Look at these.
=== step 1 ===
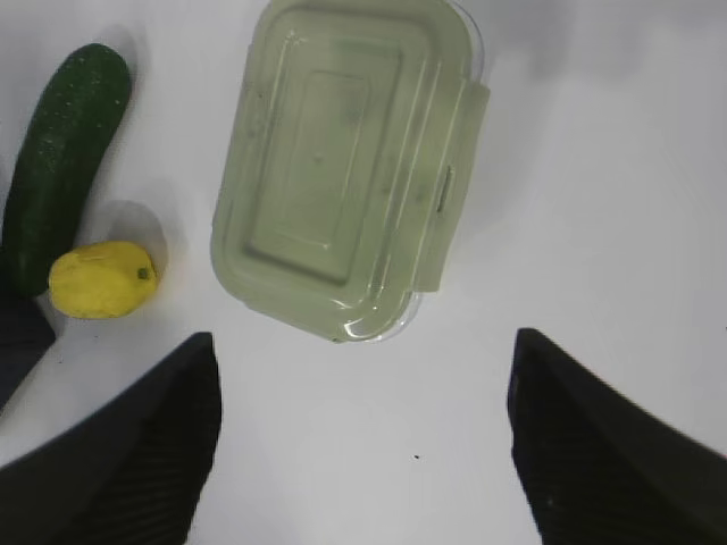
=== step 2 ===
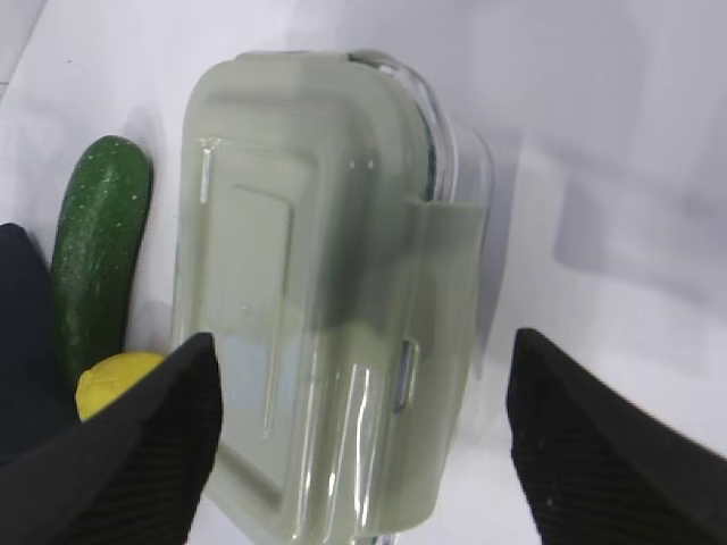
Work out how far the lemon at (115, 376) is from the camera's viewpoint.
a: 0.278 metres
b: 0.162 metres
a

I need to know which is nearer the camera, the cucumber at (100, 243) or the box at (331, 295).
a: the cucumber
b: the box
b

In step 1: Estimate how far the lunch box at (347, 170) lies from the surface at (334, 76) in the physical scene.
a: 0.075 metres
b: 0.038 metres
b

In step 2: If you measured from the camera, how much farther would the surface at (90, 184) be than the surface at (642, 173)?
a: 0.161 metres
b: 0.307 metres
a

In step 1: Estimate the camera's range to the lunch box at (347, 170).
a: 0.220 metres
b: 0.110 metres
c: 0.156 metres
a

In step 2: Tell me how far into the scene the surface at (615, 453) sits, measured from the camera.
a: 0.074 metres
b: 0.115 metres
a

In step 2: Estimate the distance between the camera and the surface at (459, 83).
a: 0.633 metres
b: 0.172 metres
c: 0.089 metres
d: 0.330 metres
b

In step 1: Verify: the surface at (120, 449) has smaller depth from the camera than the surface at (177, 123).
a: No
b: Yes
b

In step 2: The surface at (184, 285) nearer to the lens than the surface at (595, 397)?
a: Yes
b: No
b

